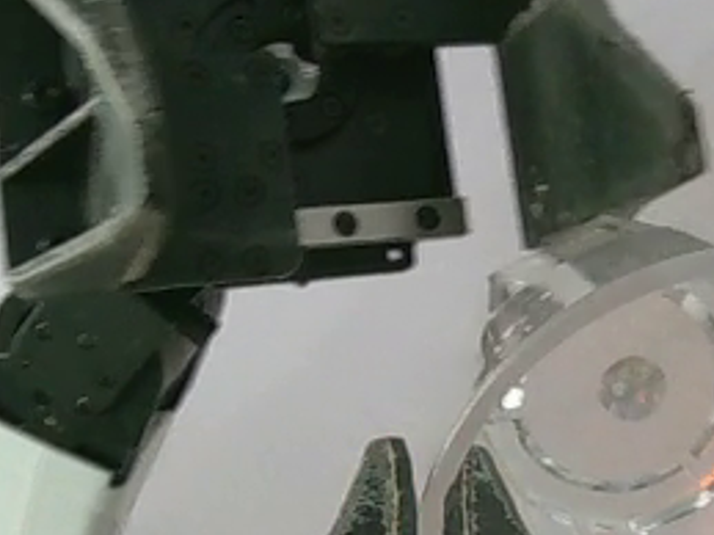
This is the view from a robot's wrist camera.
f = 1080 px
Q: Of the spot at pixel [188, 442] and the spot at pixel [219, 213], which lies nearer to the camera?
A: the spot at pixel [219, 213]
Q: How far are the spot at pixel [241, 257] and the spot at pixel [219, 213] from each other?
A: 0.4in
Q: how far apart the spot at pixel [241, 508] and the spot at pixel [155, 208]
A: 25.3in
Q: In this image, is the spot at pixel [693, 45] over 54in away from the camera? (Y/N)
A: N
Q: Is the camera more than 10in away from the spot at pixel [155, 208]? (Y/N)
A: N
